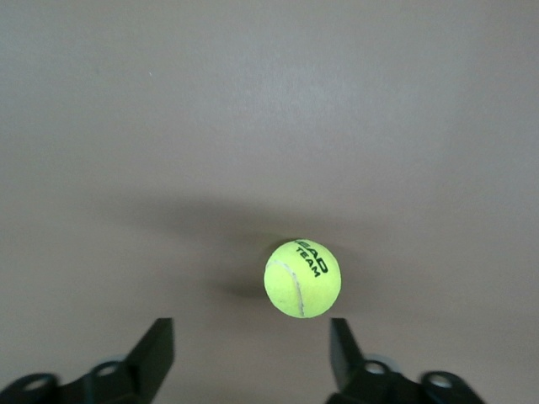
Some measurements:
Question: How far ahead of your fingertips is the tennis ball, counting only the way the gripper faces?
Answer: 9.4cm

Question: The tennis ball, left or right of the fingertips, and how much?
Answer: right by 3.4cm

